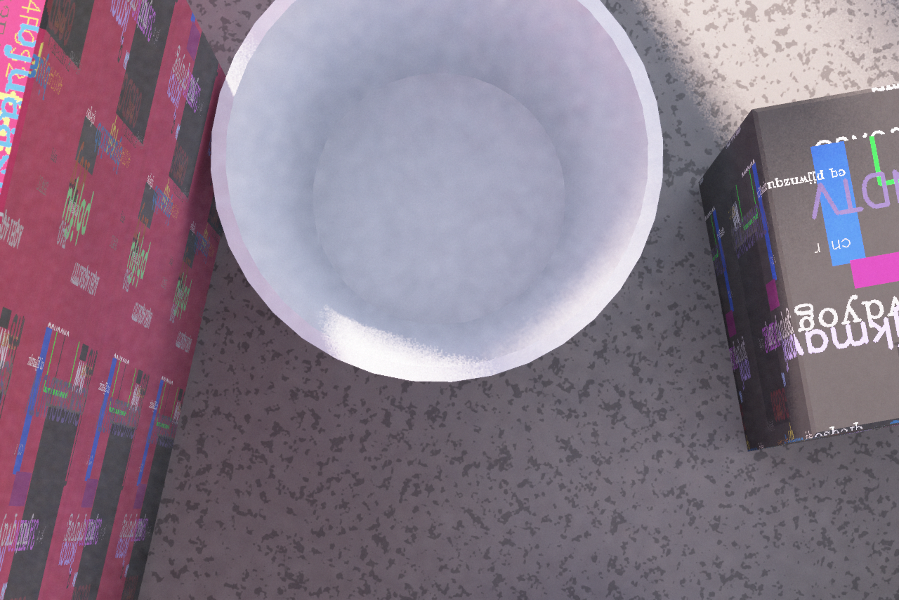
For the spot at pixel (346, 219) versus the spot at pixel (808, 346), the deeper object is the spot at pixel (346, 219).
The camera depth at the cup near (437, 175) is 664 millimetres.
The spot at pixel (163, 432) is at a depth of 635 millimetres.
The cup near (437, 175) and the spot at pixel (575, 134) are 38 millimetres apart.
